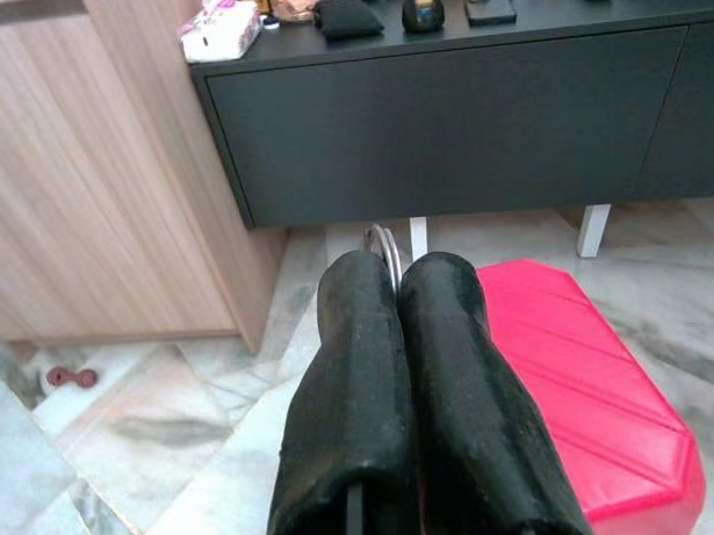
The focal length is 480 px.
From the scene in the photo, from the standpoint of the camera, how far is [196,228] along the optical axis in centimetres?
77.7

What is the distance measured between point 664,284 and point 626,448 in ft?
2.65

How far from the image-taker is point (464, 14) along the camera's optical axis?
2.601ft

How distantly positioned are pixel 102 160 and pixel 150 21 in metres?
0.21

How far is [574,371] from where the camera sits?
0.40 metres

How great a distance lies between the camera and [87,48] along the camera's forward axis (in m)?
0.57

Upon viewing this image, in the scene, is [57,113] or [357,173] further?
[357,173]

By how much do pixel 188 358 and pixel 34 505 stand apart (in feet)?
1.16

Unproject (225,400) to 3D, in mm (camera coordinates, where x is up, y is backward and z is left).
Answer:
(-262, -926, 258)

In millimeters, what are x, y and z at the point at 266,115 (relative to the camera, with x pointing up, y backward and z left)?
(261, -809, 156)

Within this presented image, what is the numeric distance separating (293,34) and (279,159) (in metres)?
0.22

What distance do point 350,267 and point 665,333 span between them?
1025 mm

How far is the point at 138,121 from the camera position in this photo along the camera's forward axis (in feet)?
2.11

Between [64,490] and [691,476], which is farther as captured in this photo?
[64,490]

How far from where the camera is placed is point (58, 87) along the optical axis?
24.19 inches

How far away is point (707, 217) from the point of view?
113.1 cm

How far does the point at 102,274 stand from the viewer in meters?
0.86

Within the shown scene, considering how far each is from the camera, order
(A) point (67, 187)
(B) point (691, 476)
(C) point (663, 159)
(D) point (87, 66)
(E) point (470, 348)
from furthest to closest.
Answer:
1. (C) point (663, 159)
2. (A) point (67, 187)
3. (D) point (87, 66)
4. (B) point (691, 476)
5. (E) point (470, 348)

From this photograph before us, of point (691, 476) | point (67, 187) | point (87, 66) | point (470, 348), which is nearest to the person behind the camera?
point (470, 348)

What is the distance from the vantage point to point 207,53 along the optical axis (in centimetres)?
74.3

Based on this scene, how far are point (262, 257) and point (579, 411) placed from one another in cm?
80.0

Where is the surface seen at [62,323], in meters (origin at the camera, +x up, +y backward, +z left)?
(-0.115, -0.970, 0.606)

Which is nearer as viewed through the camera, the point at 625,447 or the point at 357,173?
the point at 625,447
